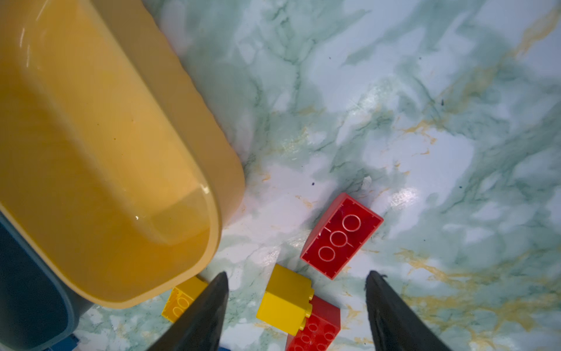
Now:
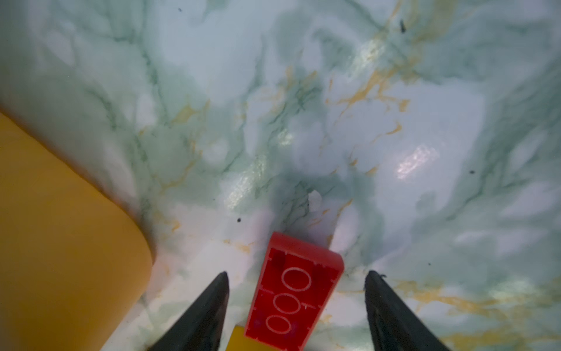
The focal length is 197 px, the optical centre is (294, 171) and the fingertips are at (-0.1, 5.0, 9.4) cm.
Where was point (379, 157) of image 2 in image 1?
[412, 166]
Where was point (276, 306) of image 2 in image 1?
[331, 240]
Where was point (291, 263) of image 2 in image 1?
[353, 211]
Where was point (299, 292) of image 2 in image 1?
[350, 232]
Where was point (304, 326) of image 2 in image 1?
[343, 259]
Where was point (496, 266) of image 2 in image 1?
[462, 250]
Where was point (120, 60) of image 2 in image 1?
[280, 70]
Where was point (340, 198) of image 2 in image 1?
[383, 184]
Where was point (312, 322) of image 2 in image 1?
[350, 255]
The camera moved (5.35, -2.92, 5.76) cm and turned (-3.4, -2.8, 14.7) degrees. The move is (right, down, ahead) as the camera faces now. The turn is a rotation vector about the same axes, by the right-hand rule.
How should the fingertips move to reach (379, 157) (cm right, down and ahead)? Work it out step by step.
Match in image 1: (412, 166)
Lens distortion: small
Without the rotation = (412, 166) rotated by (3.4, 2.8, -14.7) degrees = (419, 122)
Parallax in x = 419 − 379 = 40 px
Pixels from centre = 419 − 294 = 125 px
Depth = (focal length × move right − pixels from centre × move ahead) ÷ parallax = (197 × 5.35 − 125 × 5.76) ÷ 40 = (1053.95 − 720) ÷ 40 = 333.95 ÷ 40 = 8.3 cm
Right of the camera = (x − centre x) × depth ÷ focal length = (379 − 294) × 8.3 ÷ 197 = 3.6 cm
Down from the camera = (y − centre y) × depth ÷ focal length = (157 − 171) × 8.3 ÷ 197 = -0.6 cm
From the fingertips = (right, down, depth) − fingertips = (3.6, -0.6, 8.3) − (-0.1, 5.0, 9.4) = (3.7, -5.6, -1.1) cm
Between the fingers? no
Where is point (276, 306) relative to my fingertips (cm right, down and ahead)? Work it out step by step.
Match in image 1: (331, 240)
Lens distortion: small
Without the rotation = (331, 240) rotated by (3.4, 2.8, -14.7) degrees = (355, 215)
Parallax in y = 215 − 306 = -91 px
Pixels from centre = 215 − 171 = 44 px
Depth = (focal length × move down − pixels from centre × move ahead) ÷ parallax = (197 × (-2.92) − 44 × 5.76) ÷ (-91) = (-575.24 − 253.44) ÷ (-91) = -828.68 ÷ (-91) = 9.1 cm
Right of the camera ≈ -0.9 cm
Down from the camera ≈ 5.9 cm
From the fingertips = (right, down, depth) − fingertips = (-0.9, 5.9, 9.1) − (-0.1, 5.0, 9.4) = (-0.8, 0.9, -0.3) cm
Between the fingers? yes
